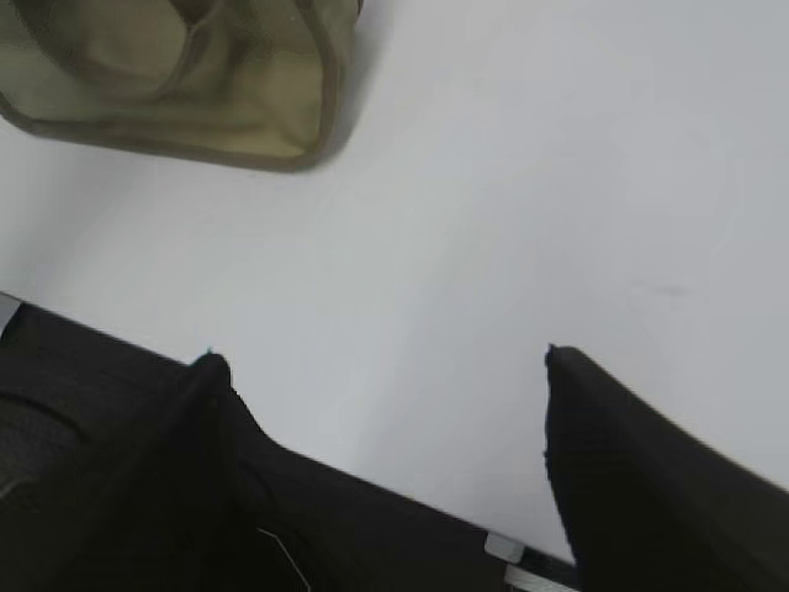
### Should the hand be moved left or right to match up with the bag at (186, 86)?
Left.

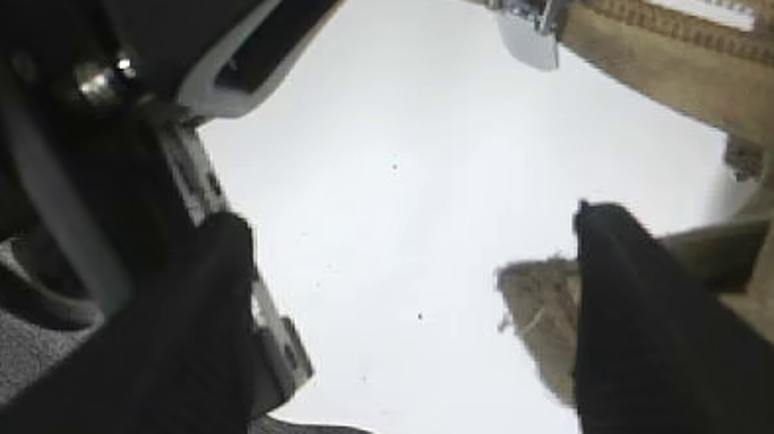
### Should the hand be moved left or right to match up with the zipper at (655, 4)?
Right.

